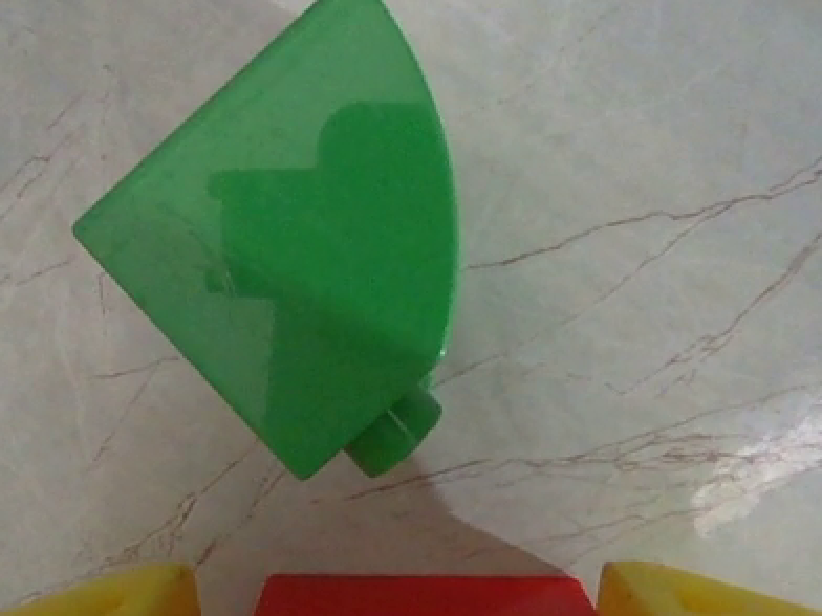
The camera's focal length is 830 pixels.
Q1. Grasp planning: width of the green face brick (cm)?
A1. About 2.6 cm

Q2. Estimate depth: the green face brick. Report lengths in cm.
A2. About 6.6 cm

